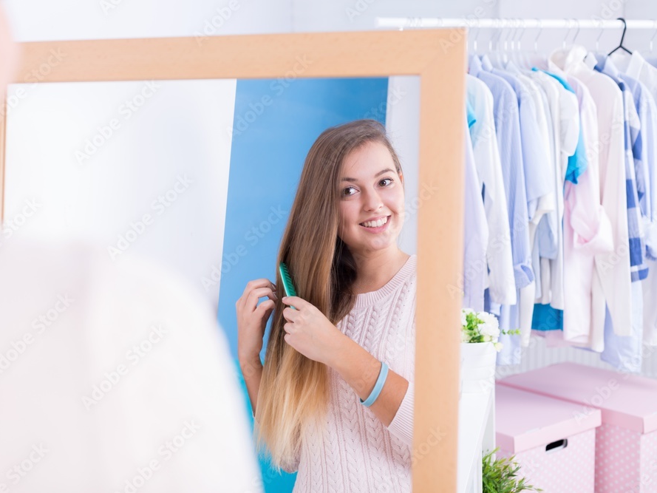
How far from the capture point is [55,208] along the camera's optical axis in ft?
2.28

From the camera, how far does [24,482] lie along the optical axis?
2.27 feet

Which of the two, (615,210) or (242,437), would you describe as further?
(615,210)

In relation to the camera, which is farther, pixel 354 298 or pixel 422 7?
pixel 422 7

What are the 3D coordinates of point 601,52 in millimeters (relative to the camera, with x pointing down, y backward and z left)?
(-731, -2380, -1028)

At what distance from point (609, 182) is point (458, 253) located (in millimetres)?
1196

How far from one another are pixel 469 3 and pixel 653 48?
2.32 feet

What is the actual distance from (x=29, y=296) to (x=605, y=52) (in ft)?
7.51

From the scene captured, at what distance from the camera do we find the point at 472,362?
1.14 meters

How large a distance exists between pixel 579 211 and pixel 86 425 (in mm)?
1337

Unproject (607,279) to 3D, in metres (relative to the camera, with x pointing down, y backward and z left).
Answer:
(0.09, -1.66, -0.73)

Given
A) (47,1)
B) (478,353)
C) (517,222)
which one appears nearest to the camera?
(47,1)

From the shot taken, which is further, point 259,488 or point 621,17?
point 621,17

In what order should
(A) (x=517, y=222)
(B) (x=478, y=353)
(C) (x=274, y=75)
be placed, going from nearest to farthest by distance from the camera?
(C) (x=274, y=75)
(B) (x=478, y=353)
(A) (x=517, y=222)

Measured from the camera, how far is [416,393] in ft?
2.05

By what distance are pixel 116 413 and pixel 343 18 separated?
187 cm

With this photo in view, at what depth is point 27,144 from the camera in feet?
2.29

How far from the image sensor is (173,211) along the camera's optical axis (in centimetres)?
67

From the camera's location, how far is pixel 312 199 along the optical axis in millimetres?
646

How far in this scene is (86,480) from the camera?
685mm

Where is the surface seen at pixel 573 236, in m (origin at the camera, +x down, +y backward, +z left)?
(-0.03, -1.64, -0.64)

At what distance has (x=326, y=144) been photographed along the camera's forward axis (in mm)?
646

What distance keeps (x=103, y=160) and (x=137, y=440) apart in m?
0.31
